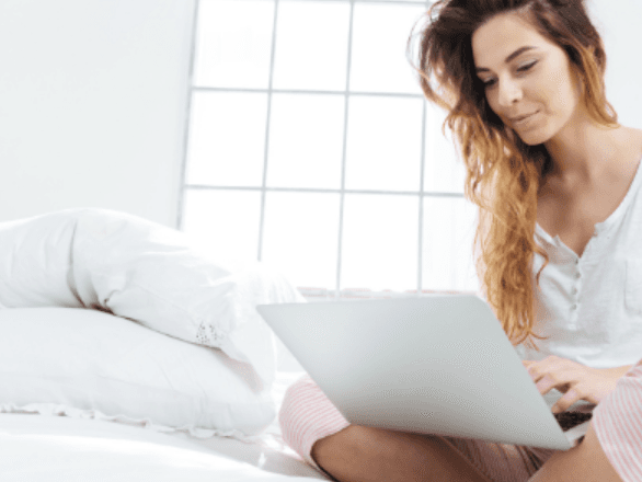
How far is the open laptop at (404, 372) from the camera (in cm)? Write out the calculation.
Edges: (259, 306), (588, 427)
Physical span ≈ 33.0 cm
Span in the image = sqrt((588 - 259)^2 + (427 - 306)^2) = 351 px
Focal length ≈ 630 px
Distance from the camera = focal length * physical span / span in the image = 630 * 33.0 / 351 = 59.2 cm
